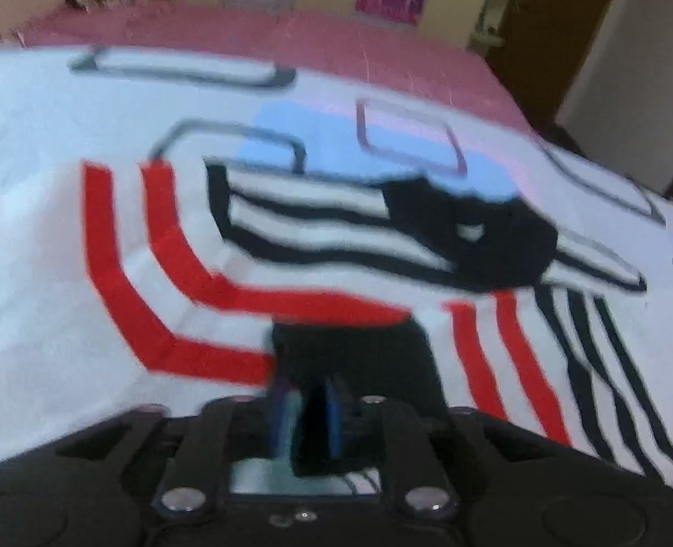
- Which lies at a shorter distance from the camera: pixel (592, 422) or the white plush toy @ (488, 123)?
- This photo doesn't show any white plush toy.
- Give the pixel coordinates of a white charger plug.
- The camera can't see the white charger plug from here.
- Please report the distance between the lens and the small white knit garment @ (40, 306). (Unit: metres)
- Around 0.143 m
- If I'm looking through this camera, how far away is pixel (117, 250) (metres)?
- Around 0.181 m
